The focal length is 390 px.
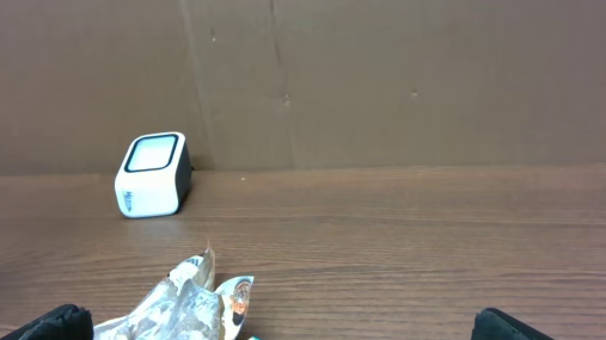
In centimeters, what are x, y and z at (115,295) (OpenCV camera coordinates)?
(-19.8, 13.3, 39.6)

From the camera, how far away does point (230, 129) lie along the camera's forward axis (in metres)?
0.654

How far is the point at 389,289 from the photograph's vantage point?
1.198ft

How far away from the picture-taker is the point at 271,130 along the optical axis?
2.093 ft

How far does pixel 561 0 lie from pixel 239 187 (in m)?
0.488

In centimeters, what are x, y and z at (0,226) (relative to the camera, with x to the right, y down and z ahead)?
(-46.9, 8.7, 57.5)

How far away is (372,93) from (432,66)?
0.088 metres

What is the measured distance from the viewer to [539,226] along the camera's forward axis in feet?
1.412

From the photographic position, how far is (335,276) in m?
0.389

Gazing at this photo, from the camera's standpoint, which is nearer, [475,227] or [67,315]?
[67,315]

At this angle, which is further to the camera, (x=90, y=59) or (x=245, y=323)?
(x=90, y=59)

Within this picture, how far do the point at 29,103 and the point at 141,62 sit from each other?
0.279 metres

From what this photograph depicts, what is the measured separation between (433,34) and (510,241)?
0.286m

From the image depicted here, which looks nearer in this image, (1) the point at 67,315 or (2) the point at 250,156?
(1) the point at 67,315

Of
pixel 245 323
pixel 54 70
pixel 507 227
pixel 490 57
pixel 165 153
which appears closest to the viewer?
pixel 245 323

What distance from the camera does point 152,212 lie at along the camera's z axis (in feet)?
1.782

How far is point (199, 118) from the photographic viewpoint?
65.8 centimetres

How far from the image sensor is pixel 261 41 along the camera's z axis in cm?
58.1

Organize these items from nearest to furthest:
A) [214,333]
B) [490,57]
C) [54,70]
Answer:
1. [214,333]
2. [490,57]
3. [54,70]

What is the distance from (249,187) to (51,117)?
439 mm

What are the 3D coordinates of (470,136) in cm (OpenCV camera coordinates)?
(24.3, -4.8, 57.4)

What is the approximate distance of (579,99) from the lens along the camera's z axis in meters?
0.525

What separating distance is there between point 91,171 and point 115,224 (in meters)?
0.285
